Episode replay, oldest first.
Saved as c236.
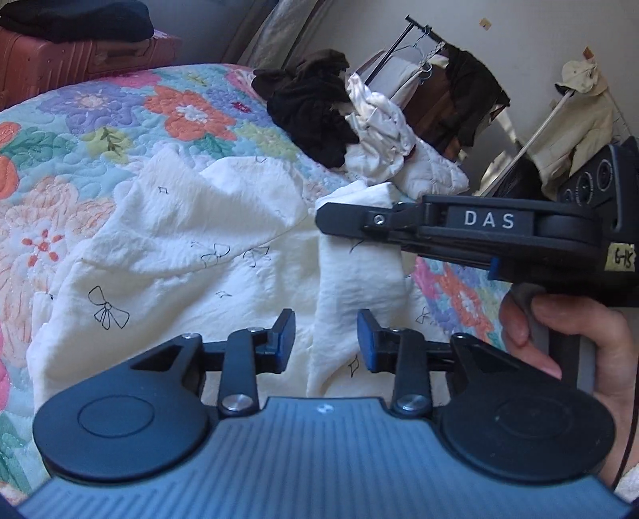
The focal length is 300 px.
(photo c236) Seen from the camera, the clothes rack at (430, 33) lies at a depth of 102.7 cm.
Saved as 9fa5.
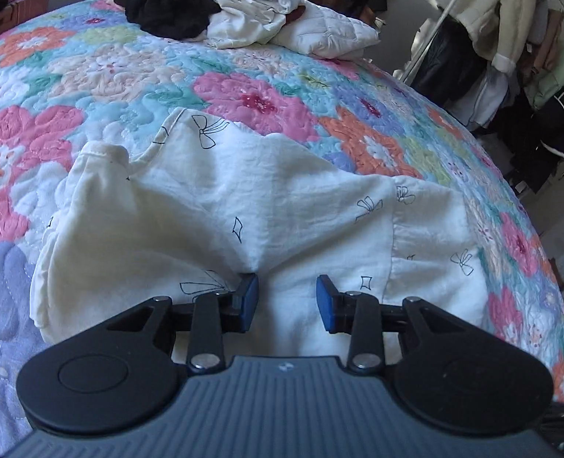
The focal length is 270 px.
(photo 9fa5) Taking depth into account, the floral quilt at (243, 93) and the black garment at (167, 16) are 27.0 cm apart.
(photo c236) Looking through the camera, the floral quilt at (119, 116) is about 29.2 cm away.
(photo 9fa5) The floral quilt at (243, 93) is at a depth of 30.1 cm.
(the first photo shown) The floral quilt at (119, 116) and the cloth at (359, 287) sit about 36.7 cm from each other.
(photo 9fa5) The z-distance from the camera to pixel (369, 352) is 6.4 cm.
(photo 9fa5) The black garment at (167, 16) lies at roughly 34.7 cm from the camera.
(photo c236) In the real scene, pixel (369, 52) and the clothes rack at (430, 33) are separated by 34.5 cm, point to point.
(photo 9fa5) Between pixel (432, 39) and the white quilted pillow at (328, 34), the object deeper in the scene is pixel (432, 39).
